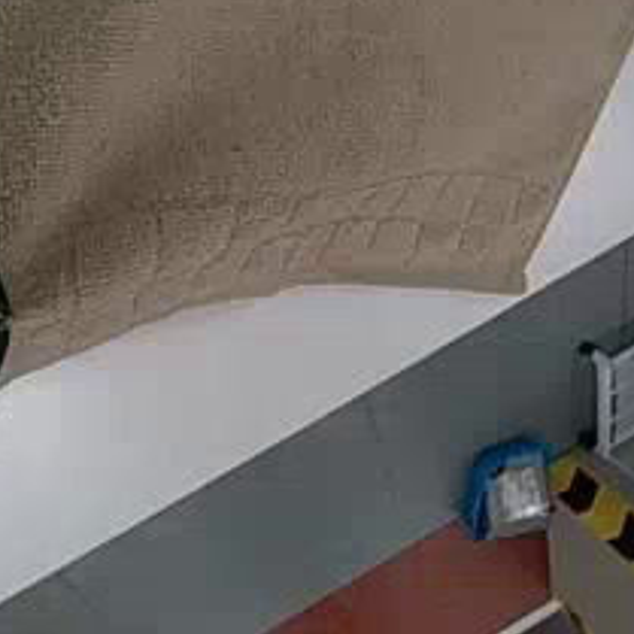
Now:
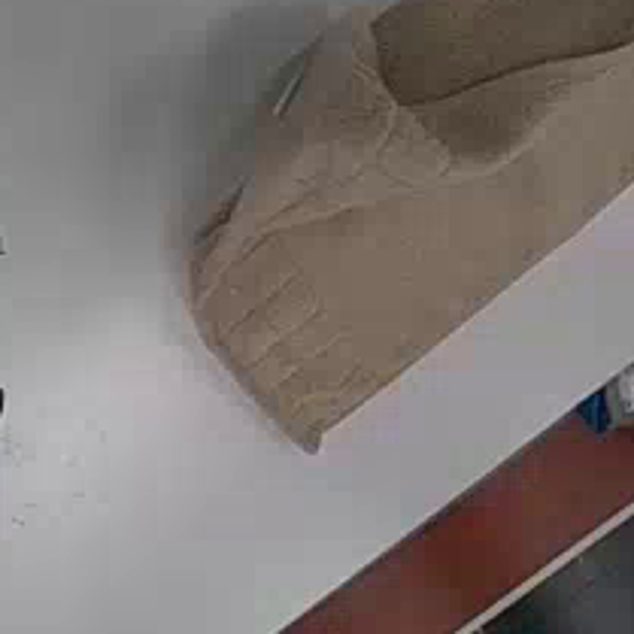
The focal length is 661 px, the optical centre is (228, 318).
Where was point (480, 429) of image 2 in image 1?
[163, 423]
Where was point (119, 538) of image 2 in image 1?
out of view
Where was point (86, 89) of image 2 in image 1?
out of view
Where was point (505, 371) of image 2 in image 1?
[191, 339]
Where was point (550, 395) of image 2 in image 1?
[273, 397]
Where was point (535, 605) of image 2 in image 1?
out of view
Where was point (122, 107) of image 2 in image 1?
out of view
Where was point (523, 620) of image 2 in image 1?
out of view
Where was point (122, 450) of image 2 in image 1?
out of view
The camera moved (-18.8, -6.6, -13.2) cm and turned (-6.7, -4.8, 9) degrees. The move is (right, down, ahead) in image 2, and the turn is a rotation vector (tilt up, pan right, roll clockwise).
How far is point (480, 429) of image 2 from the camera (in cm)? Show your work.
In image 1: (163, 423)
Lens distortion: small
Without the rotation = (163, 423) rotated by (6.7, 4.8, -9) degrees = (230, 349)
Shift in x = 230 - 480 = -250 px
Pixels from centre = 230 - 228 = 2 px
Depth = (focal length × move right - pixels from centre × move ahead) / shift = (661 × (-18.8) - 2 × (-13.2)) / (-250) = (-12426.8 - (-26.4)) / (-250) = -12400.4 / (-250) = 49.6 cm
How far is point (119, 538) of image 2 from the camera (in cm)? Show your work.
In image 1: out of view, so can't triangulate
Depth by eye ≈ 41.0 cm
